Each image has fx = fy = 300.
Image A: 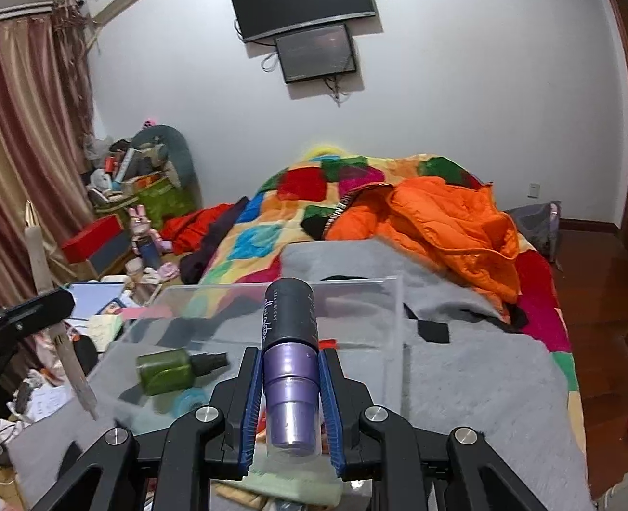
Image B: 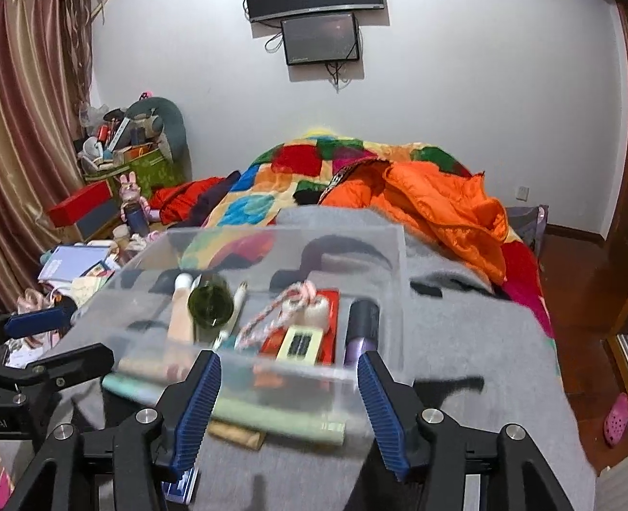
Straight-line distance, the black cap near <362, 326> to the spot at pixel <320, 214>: 26.5 centimeters.
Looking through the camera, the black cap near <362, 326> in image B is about 22.3 centimeters away.
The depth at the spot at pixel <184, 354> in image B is 15.8 centimeters.
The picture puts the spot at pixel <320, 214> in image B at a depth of 45.9 centimeters.
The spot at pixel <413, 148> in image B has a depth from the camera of 91.7 centimeters.
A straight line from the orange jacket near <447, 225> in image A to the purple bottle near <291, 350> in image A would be 41.4 centimeters long.
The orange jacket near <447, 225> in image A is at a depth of 44.8 centimeters.
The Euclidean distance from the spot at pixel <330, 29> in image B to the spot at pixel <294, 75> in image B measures 36.0 centimeters.
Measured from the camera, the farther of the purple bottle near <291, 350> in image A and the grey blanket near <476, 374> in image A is the grey blanket.
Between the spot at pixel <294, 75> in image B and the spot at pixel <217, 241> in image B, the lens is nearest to the spot at pixel <217, 241> in image B.
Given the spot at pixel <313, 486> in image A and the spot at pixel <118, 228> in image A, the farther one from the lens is the spot at pixel <118, 228> in image A.
